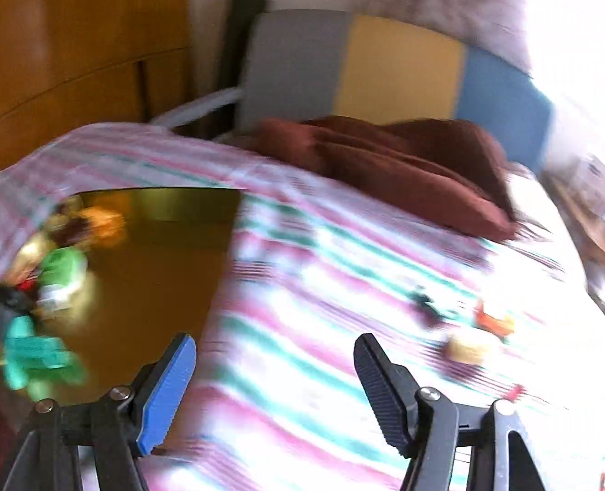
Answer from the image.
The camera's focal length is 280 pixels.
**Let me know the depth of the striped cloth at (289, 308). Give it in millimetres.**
269

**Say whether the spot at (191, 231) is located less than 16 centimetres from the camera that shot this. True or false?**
False

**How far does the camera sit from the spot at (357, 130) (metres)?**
0.595

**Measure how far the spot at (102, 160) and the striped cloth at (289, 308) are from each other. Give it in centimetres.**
52.6

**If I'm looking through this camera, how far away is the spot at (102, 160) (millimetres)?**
474

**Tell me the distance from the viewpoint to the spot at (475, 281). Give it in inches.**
13.4

